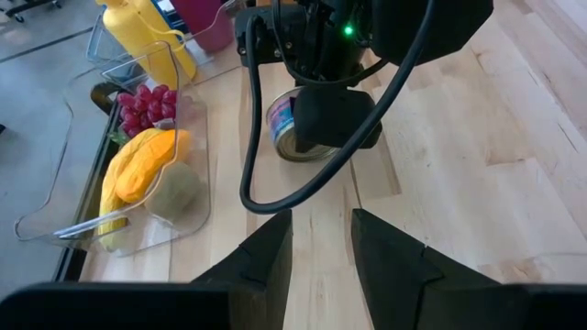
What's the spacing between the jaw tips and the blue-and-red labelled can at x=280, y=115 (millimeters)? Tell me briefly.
That's about 214 mm.
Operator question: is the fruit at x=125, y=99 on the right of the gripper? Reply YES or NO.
NO.
